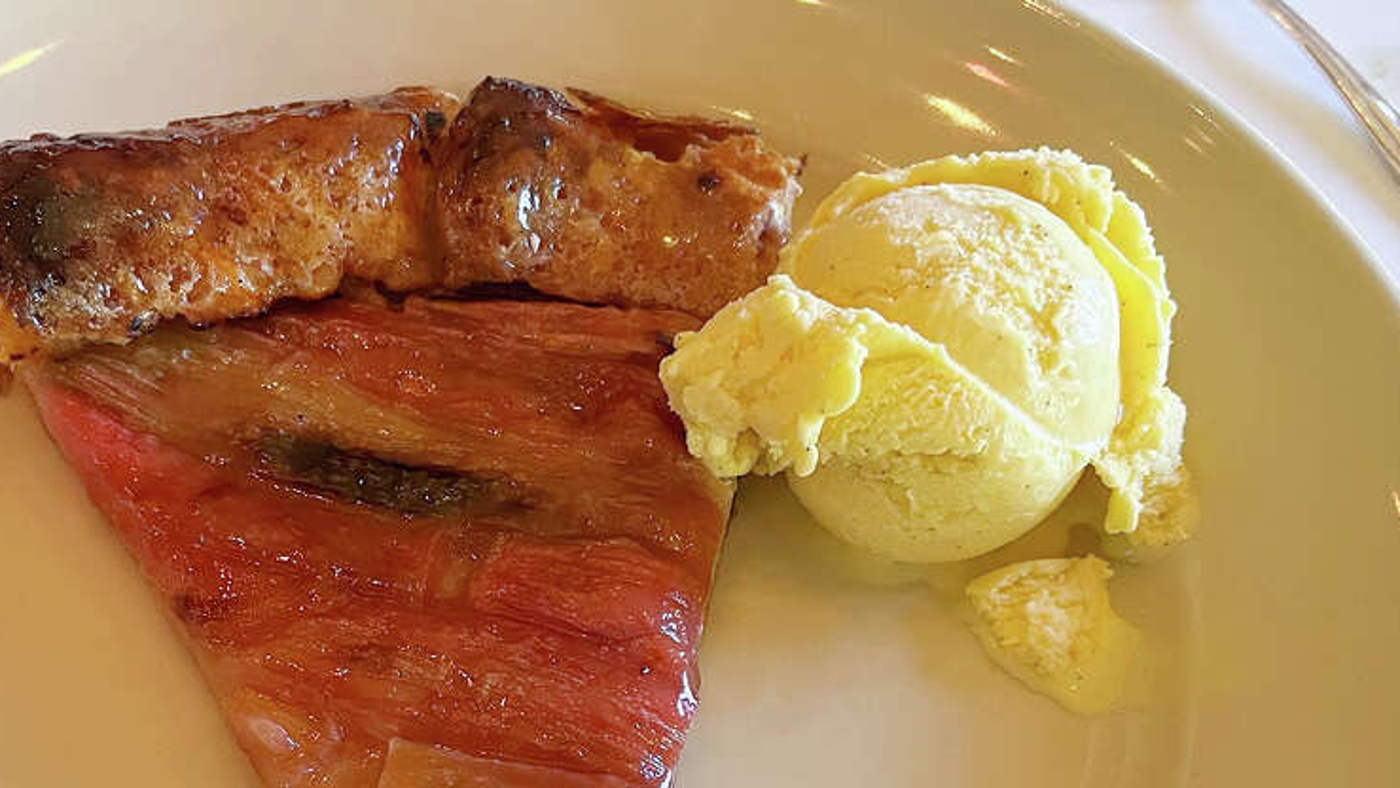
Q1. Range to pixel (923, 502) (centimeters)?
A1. Approx. 22.2 centimeters

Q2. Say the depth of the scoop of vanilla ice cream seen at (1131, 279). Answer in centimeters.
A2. Approx. 22.8 centimeters

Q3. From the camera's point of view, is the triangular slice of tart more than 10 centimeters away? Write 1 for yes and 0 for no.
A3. 1

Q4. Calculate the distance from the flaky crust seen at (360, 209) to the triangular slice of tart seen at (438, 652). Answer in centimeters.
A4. Approx. 6.6 centimeters

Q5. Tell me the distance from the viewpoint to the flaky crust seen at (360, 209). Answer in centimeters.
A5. Approx. 24.0 centimeters

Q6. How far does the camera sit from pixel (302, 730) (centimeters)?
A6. Approx. 21.5 centimeters

